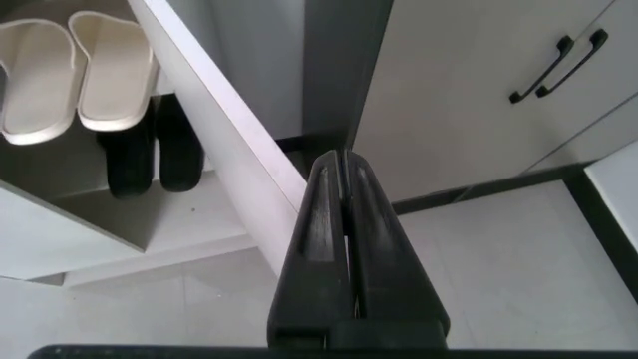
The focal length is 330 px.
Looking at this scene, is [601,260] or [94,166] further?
[601,260]

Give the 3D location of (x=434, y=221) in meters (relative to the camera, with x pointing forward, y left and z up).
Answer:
(1.048, -0.373, -0.140)

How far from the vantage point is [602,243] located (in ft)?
3.435

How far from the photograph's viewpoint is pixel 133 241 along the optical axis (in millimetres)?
811

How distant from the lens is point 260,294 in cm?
94.2

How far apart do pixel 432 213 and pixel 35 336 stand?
46.31 inches

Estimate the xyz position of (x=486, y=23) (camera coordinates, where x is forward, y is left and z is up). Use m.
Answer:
(0.375, -0.195, 0.178)

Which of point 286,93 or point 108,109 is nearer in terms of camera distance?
point 108,109

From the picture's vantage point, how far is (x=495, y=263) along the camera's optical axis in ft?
3.310

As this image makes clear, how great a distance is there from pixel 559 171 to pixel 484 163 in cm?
42.7

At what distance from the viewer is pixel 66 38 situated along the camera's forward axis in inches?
16.36

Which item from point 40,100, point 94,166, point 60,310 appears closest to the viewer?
point 40,100

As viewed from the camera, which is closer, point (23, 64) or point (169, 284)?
point (23, 64)

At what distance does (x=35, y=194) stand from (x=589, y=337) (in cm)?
141.7

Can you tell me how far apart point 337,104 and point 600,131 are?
70.4cm

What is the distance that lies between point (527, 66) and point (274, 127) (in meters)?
0.658

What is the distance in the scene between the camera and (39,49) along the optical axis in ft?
1.348

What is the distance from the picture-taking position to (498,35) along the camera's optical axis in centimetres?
39.9

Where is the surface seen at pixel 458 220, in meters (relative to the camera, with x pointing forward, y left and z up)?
(1.052, -0.452, -0.138)

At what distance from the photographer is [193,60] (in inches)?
6.69

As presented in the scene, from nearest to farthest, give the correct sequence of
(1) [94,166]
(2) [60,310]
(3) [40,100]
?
1. (3) [40,100]
2. (1) [94,166]
3. (2) [60,310]

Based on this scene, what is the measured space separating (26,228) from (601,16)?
909 mm

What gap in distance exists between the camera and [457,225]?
1047mm
